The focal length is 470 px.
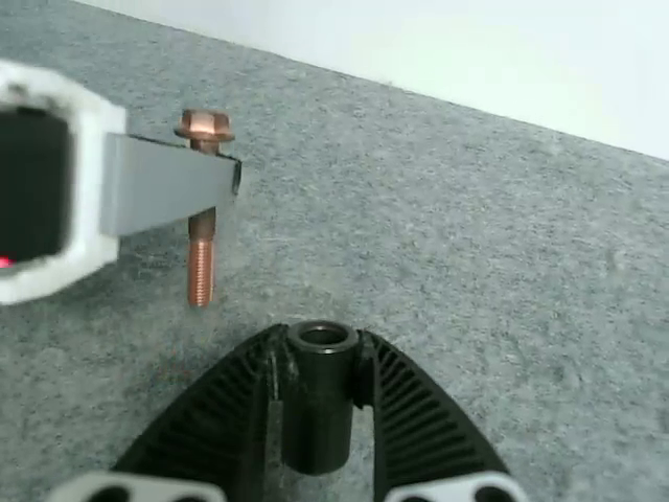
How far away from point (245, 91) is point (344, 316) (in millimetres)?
261

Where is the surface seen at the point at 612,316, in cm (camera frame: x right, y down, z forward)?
(14.1, 3.4, 25.2)

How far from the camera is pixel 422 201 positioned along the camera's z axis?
31.4 cm

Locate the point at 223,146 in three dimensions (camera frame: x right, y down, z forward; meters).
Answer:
(-0.090, -0.076, 0.343)

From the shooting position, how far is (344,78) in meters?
0.443

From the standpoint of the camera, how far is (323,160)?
1.119 feet

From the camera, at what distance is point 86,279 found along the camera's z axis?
24.3 centimetres

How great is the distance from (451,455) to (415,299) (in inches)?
6.58

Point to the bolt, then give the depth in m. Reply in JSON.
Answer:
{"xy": [201, 264], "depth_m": 0.178}

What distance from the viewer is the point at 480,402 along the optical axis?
0.683 feet

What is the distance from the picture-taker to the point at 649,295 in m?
0.265

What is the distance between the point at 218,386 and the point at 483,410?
0.142 m

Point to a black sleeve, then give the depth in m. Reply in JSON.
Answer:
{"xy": [318, 407], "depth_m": 0.117}

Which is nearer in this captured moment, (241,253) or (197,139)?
(197,139)

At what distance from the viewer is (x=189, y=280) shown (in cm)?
18.0

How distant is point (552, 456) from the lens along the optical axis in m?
0.193

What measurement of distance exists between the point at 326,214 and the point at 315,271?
5.1 cm

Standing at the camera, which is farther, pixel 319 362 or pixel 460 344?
pixel 460 344

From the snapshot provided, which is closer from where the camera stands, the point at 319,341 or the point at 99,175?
the point at 99,175
